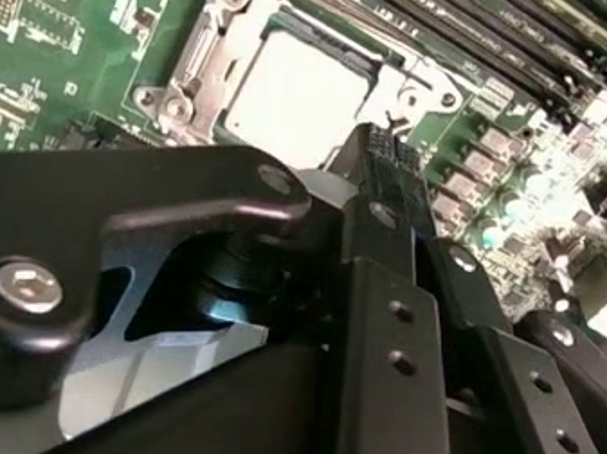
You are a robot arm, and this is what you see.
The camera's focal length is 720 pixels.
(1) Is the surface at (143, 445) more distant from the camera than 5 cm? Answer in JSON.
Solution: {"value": true}
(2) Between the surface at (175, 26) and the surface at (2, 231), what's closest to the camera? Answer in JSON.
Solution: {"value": "surface at (2, 231)"}
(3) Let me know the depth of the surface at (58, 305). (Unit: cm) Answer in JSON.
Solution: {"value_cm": 7.5}
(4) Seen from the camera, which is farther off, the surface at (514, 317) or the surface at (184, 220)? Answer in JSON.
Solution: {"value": "surface at (514, 317)"}
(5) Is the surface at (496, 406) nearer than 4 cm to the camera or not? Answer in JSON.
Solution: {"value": false}
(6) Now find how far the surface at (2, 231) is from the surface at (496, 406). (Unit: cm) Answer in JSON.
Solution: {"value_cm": 6.6}
